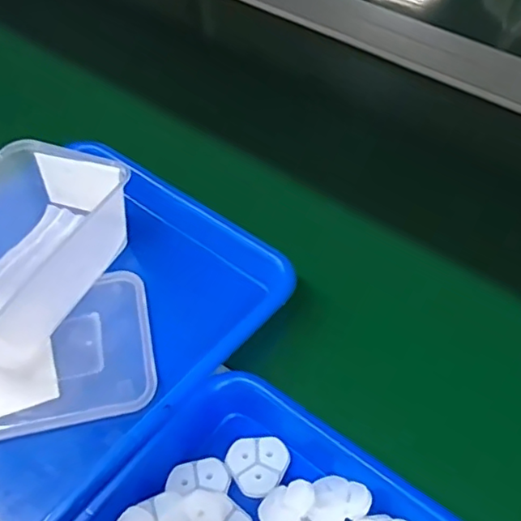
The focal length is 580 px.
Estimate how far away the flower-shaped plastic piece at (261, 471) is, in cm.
35.6
